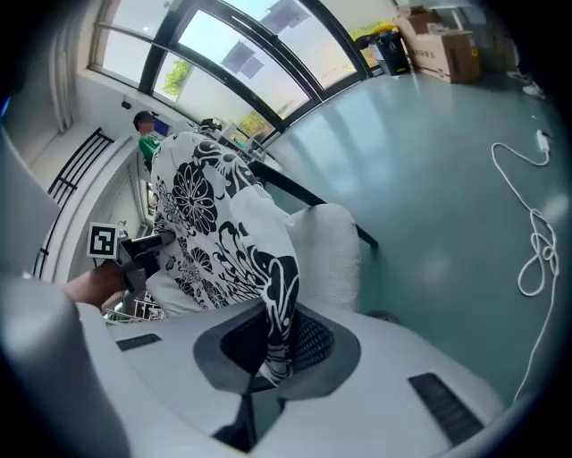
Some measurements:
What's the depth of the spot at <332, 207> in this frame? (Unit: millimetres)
325 mm
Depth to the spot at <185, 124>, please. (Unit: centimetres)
150.7 cm
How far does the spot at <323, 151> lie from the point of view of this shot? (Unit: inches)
44.6 in
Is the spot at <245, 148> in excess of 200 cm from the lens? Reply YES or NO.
NO
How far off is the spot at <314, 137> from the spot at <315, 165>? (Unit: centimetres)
55.2 cm
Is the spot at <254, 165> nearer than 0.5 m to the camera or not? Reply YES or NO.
YES
